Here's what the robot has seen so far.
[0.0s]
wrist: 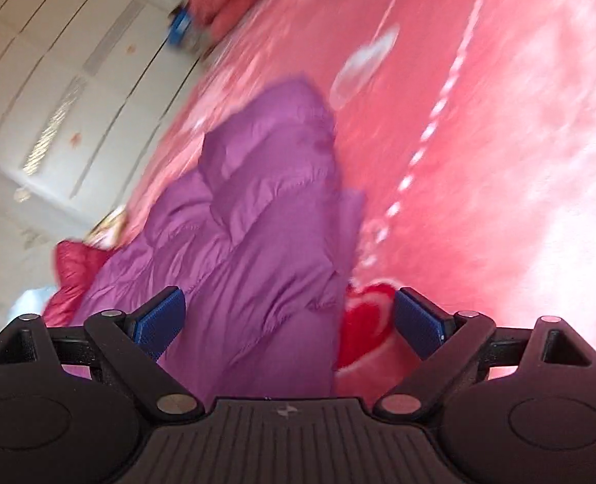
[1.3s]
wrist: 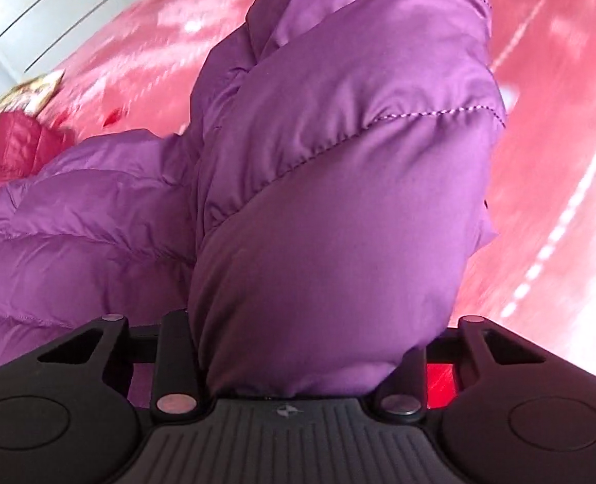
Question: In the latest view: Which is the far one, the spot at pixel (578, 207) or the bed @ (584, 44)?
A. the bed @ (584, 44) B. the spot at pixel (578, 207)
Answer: A

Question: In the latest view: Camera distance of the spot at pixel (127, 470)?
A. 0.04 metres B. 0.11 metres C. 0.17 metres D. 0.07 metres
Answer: A

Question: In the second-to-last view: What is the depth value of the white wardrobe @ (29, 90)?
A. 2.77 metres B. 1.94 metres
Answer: B

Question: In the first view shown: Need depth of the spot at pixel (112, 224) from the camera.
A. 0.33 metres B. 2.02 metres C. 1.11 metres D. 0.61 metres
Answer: C

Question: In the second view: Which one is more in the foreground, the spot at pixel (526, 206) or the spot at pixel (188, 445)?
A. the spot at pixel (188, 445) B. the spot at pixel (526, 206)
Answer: A

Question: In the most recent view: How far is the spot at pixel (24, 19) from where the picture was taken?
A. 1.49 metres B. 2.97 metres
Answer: A

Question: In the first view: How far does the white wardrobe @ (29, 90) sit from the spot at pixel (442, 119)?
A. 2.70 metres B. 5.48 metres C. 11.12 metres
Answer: A

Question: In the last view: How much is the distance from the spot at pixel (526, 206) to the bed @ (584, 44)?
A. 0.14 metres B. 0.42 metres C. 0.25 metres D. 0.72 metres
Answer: C

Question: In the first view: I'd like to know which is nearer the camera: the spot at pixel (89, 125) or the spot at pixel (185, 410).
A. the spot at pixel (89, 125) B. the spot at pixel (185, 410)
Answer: B

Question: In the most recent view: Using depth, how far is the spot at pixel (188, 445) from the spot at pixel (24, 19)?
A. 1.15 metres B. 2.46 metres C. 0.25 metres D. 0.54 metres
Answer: B

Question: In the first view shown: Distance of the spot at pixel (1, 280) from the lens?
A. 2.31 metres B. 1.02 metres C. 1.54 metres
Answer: A

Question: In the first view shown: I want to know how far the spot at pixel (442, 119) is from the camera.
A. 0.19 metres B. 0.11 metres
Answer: A

